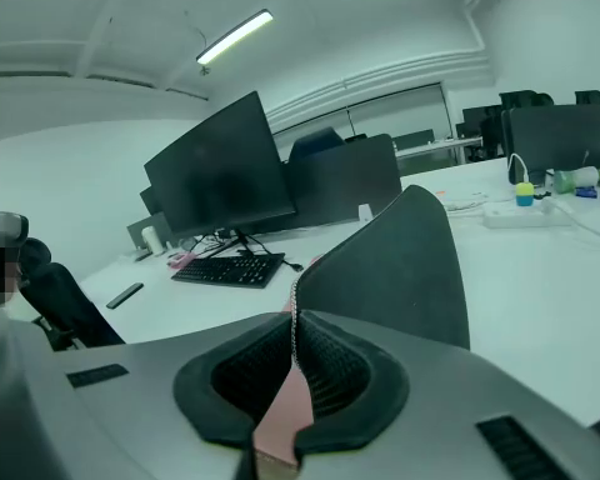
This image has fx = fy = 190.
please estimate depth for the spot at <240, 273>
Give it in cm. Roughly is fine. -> Around 49 cm.
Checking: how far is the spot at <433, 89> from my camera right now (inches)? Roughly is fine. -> Roughly 89 in.
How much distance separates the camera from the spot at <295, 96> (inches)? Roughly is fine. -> Roughly 98 in from the viewpoint.
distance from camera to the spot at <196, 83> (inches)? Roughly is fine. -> It's about 110 in away.
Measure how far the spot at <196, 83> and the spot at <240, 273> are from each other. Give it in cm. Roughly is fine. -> Close to 446 cm.
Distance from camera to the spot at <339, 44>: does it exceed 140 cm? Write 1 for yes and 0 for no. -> 1
